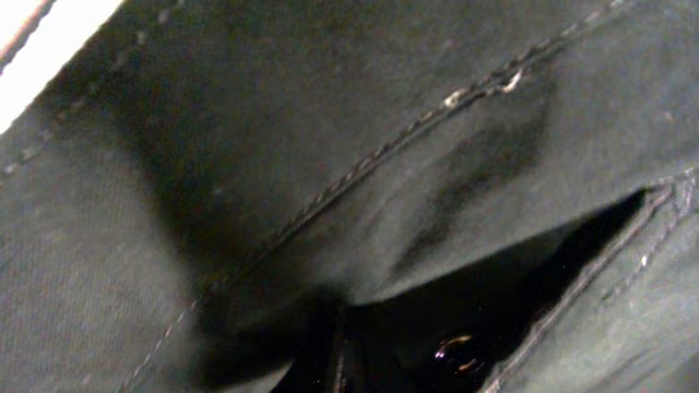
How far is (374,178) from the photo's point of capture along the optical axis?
7.5 centimetres

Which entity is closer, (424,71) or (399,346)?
(424,71)

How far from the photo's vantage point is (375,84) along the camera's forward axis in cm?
6.6

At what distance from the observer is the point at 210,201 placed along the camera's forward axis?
6.6 centimetres

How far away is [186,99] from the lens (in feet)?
0.184

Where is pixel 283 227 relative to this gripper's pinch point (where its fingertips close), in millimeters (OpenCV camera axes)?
(-13, -28, -23)

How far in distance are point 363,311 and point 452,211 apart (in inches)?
1.30

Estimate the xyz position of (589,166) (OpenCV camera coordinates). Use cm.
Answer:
(6.4, -0.8, 9.5)

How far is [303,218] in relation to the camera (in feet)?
0.239

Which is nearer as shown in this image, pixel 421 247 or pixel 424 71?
pixel 424 71

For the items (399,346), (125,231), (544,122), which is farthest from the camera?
(399,346)

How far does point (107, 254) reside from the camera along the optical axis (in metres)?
0.064

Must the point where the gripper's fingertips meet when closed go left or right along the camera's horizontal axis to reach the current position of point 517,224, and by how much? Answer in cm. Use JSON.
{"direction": "right", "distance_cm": 4.6}

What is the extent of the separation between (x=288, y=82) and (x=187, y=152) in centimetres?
2.1

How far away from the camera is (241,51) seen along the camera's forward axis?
0.181 feet

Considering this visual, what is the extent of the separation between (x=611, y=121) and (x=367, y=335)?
0.267ft

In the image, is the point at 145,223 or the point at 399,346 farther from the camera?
the point at 399,346

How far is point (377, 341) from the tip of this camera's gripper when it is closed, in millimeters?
25

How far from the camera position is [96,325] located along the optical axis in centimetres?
7.0

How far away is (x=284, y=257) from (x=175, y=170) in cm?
2.8

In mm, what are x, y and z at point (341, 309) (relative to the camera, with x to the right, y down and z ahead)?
(-2, 27, 86)

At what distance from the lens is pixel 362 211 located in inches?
3.02

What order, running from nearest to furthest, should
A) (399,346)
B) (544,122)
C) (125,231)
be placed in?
(125,231) < (544,122) < (399,346)

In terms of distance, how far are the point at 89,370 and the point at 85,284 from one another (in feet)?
0.076

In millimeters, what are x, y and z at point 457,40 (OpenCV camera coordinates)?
(20, -30, 67)

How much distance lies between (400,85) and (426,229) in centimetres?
3.6
